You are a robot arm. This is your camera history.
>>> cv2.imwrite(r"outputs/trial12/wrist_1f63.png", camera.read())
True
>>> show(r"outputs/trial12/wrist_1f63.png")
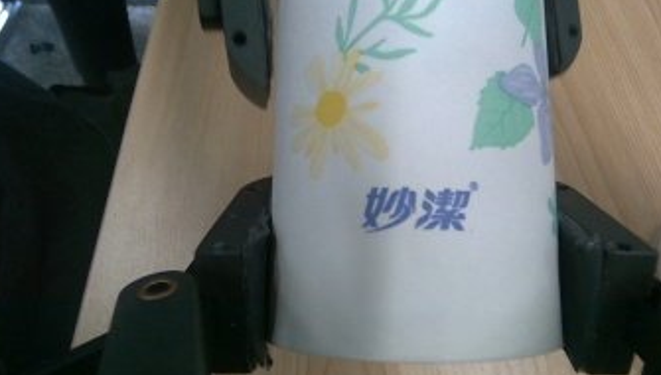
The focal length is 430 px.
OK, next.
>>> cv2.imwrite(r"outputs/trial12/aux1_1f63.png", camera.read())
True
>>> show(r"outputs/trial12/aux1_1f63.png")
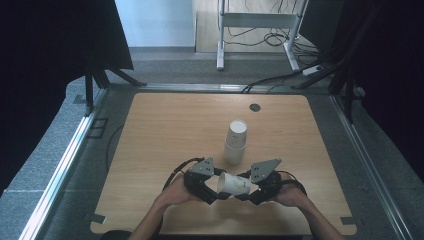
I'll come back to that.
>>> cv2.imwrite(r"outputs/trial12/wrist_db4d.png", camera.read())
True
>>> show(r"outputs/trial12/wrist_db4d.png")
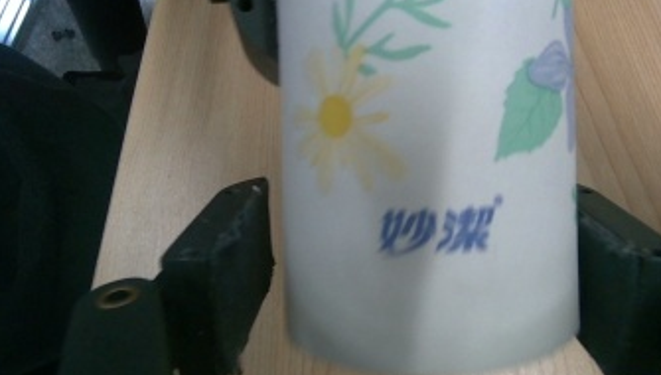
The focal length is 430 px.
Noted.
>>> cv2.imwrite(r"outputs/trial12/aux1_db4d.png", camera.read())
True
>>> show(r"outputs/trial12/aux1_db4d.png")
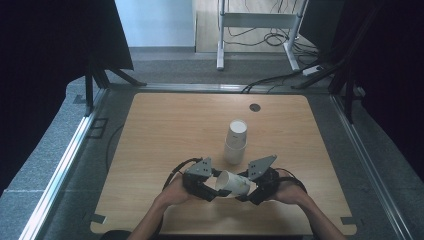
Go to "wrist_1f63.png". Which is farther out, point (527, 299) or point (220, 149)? point (220, 149)
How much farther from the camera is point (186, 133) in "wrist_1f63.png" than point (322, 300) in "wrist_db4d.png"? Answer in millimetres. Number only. 128
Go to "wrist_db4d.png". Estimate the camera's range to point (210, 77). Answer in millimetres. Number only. 219
